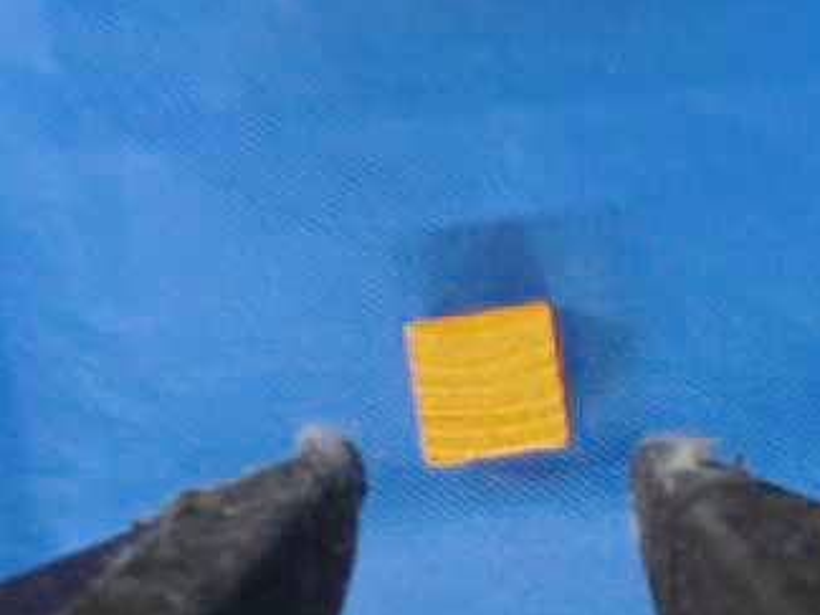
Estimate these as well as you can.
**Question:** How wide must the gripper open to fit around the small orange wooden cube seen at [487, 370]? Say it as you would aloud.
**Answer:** twenty-five millimetres

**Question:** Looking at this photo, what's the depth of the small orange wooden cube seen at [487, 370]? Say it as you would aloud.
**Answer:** two hundred seventy-seven millimetres

